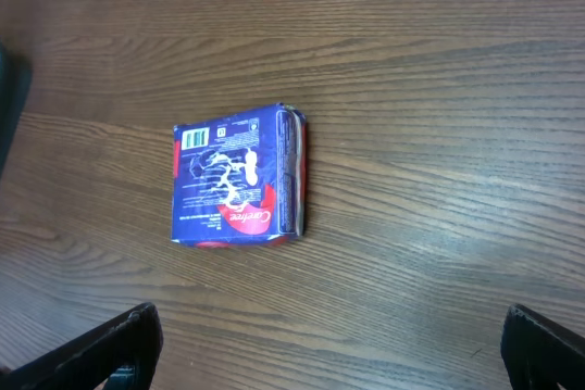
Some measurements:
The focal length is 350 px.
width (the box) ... 12.6 cm
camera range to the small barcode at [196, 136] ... 33.6 cm
